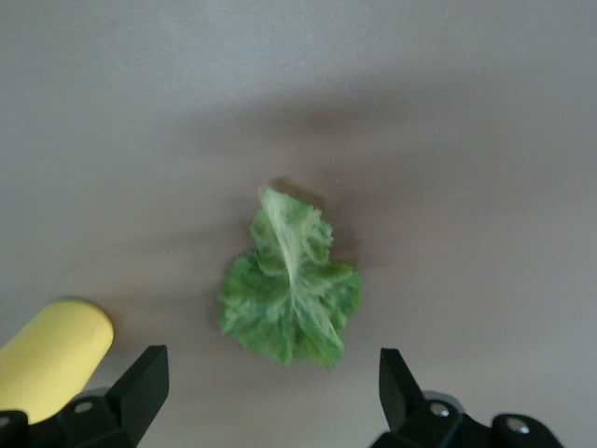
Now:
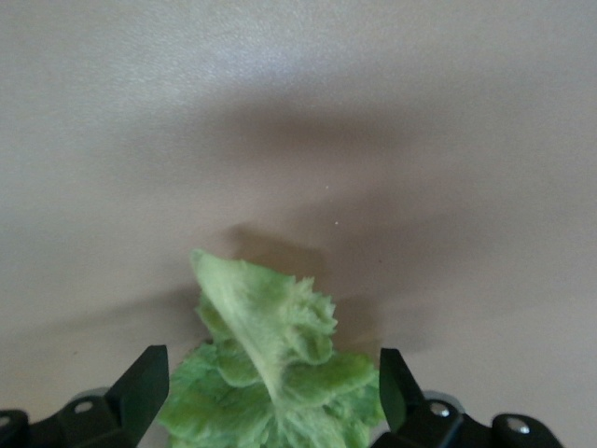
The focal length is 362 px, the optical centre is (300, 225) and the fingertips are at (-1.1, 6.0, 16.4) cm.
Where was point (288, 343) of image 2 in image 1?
[303, 248]
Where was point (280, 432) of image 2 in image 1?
[292, 308]
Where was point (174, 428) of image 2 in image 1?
[228, 300]
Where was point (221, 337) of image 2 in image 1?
[262, 245]
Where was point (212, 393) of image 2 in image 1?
[251, 282]
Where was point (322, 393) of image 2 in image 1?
[320, 281]
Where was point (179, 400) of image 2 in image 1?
[231, 285]
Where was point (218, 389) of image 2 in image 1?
[255, 280]
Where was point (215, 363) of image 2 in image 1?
[255, 263]
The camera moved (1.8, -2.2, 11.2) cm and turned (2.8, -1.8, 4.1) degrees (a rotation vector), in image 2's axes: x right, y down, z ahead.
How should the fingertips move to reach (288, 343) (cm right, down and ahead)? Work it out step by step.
Match in image 1: (303, 248)
Lens distortion: small
With the camera's turn undone = (303, 248) rotated by (-2.8, 1.8, -4.1) degrees = (317, 265)
Shift in y = 265 - 343 = -78 px
Pixels from centre = 265 - 225 = 40 px
Depth = (focal length × move down - pixels from centre × move ahead) / shift = (362 × (-2.2) - 40 × 11.2) / (-78) = (-796.4 - 448) / (-78) = -1244.4 / (-78) = 16.0 cm
Right of the camera = (x - centre x) × depth / focal length = (288 - 300) × 16.0 / 362 = -0.5 cm
Down from the camera = (y - centre y) × depth / focal length = (343 - 225) × 16.0 / 362 = 5.2 cm
Offset = (right, down, depth) - fingertips = (-0.5, 5.2, 16.0) - (-1.1, 6.0, 16.4) = (0.6, -0.8, -0.4) cm
Would the fingertips close on that exact spot? yes
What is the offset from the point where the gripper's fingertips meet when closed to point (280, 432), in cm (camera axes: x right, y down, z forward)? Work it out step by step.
Match in image 1: (292, 308)
Lens distortion: small
With the camera's turn undone = (292, 308) rotated by (-2.8, 1.8, -4.1) degrees = (310, 327)
Shift in y = 327 - 432 = -105 px
Pixels from centre = 327 - 225 = 102 px
Depth = (focal length × move down - pixels from centre × move ahead) / shift = (362 × (-2.2) - 102 × 11.2) / (-105) = (-796.4 - 1142.4) / (-105) = -1938.8 / (-105) = 18.5 cm
Right of the camera = (x - centre x) × depth / focal length = (280 - 300) × 18.5 / 362 = -1.0 cm
Down from the camera = (y - centre y) × depth / focal length = (432 - 225) × 18.5 / 362 = 10.6 cm
Offset = (right, down, depth) - fingertips = (-1.0, 10.6, 18.5) - (-1.1, 6.0, 16.4) = (0.1, 4.6, 2.1) cm
Would the fingertips close on that exact spot? no
